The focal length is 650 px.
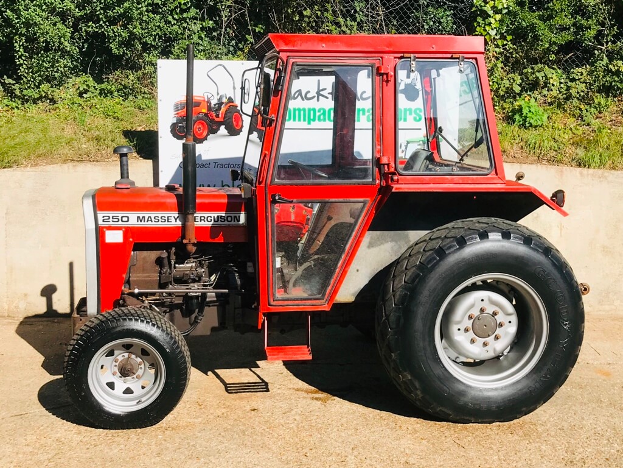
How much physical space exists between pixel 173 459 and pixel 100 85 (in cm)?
688

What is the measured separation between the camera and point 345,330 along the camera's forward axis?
19.4 ft

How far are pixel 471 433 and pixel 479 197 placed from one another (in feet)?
4.80

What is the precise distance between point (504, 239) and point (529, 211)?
0.63 metres

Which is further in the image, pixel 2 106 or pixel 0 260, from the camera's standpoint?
pixel 2 106

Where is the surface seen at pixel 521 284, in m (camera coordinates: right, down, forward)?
(1.28, 0.31, 4.01)

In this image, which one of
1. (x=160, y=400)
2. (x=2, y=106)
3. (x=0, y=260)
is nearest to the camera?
(x=160, y=400)

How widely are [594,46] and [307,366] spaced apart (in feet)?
22.1

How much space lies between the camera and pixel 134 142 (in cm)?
741

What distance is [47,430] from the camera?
12.9 ft

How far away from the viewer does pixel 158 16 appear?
9.49m

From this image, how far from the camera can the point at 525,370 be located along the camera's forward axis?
4.12 metres

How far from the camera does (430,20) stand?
9.25 metres

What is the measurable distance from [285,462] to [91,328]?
1.39 metres

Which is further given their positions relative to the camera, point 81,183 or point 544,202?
point 81,183

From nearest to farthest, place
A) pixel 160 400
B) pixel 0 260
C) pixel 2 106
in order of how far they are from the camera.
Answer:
pixel 160 400
pixel 0 260
pixel 2 106

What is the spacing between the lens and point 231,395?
176 inches

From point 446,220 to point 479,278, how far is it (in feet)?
1.62

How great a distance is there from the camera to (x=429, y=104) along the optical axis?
13.6 ft

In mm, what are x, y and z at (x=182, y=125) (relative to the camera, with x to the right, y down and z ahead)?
(-1329, -1116, 6730)

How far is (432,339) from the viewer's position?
397 cm

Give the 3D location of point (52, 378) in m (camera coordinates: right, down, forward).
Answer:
(-1.89, 1.06, 4.79)
